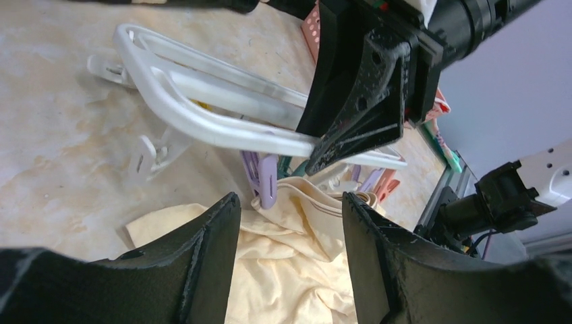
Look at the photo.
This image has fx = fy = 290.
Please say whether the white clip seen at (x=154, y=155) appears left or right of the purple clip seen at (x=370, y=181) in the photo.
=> left
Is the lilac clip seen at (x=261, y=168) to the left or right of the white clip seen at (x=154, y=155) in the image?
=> right
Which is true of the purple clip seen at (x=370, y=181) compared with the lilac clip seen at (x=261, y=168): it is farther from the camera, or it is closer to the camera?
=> farther
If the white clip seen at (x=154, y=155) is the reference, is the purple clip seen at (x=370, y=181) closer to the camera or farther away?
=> farther
